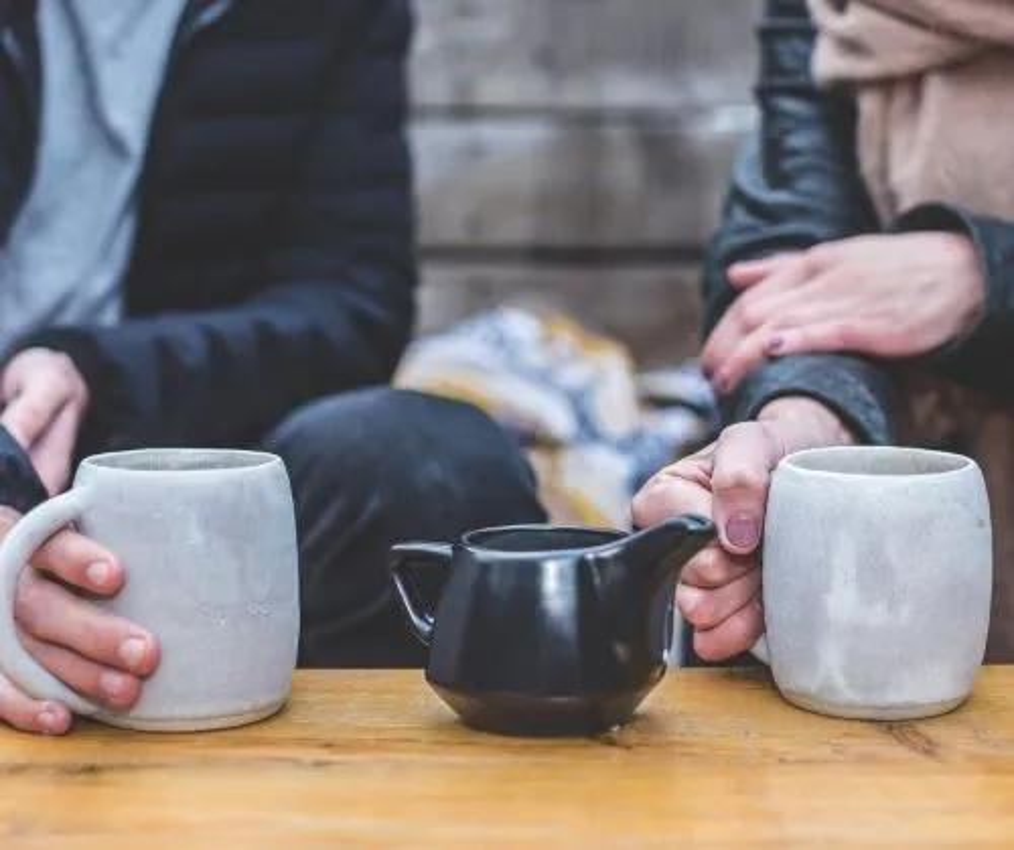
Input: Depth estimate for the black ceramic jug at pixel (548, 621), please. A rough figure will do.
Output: 112 centimeters
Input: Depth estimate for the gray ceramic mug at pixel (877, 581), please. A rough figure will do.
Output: 116 centimeters
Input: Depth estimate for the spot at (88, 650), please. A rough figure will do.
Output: 115 centimeters
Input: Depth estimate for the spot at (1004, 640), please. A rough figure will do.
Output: 150 centimeters
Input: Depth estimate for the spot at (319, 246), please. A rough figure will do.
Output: 168 centimeters
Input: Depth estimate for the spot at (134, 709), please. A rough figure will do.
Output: 116 centimeters
